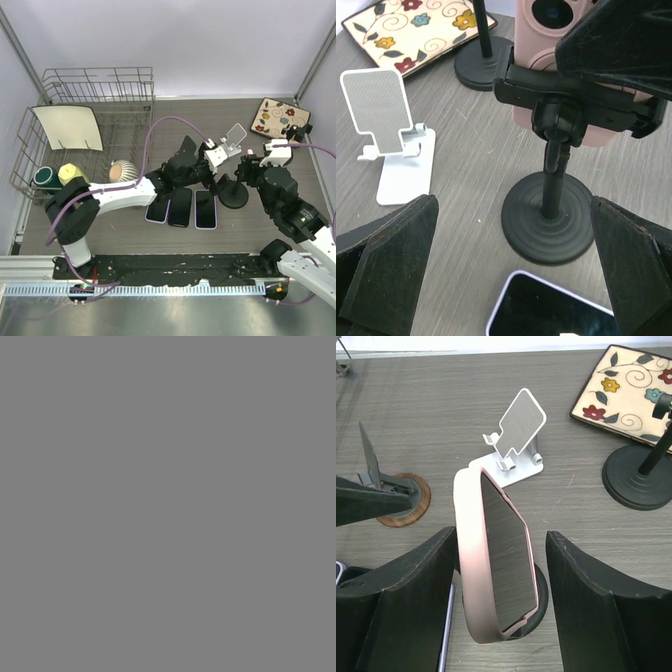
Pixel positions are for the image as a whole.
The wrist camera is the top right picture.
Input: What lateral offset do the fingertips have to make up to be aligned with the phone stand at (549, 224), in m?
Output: right 0.036 metres
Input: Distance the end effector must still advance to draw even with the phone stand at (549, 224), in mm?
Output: 64 millimetres
